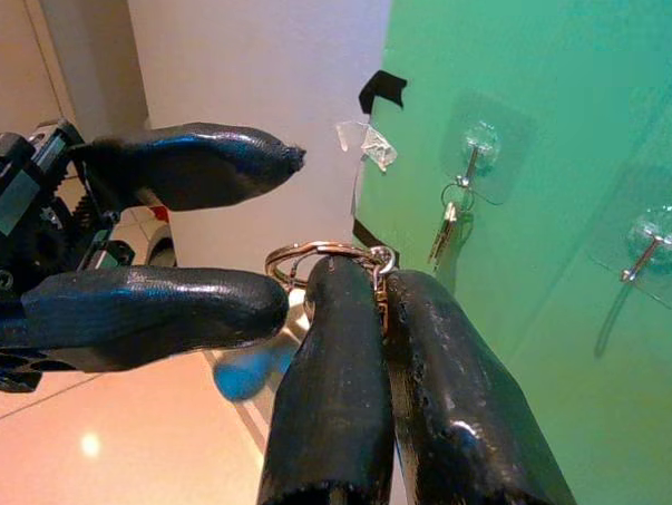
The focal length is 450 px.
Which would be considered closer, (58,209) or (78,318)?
(78,318)

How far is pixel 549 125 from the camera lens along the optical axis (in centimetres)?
21.2

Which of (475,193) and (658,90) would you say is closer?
(658,90)

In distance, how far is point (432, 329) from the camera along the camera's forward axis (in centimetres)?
7.0

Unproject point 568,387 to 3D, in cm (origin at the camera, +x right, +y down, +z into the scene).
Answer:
(13.1, 7.6, 25.2)

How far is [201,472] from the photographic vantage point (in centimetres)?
88.8

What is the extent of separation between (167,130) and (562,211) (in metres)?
0.184

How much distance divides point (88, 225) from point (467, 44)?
0.202m

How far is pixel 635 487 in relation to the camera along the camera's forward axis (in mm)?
238

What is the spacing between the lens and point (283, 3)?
1.233 ft

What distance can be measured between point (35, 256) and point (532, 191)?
21.9 cm

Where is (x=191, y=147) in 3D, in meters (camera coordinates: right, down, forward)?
(-0.048, -0.035, 0.149)

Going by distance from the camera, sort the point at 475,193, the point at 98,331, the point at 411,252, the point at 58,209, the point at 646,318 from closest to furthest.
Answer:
the point at 98,331 → the point at 58,209 → the point at 646,318 → the point at 475,193 → the point at 411,252

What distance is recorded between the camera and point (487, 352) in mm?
68

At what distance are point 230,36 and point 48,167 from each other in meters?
0.384

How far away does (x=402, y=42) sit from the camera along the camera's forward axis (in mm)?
273

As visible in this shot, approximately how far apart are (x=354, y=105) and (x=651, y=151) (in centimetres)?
20.5

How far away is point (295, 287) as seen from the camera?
118mm

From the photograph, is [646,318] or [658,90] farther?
[646,318]

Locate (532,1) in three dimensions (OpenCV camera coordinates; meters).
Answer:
(0.089, -0.114, 0.200)

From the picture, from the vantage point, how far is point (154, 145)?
0.152 metres

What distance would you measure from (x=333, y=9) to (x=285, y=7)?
71 millimetres

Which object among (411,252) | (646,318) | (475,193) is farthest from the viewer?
(411,252)
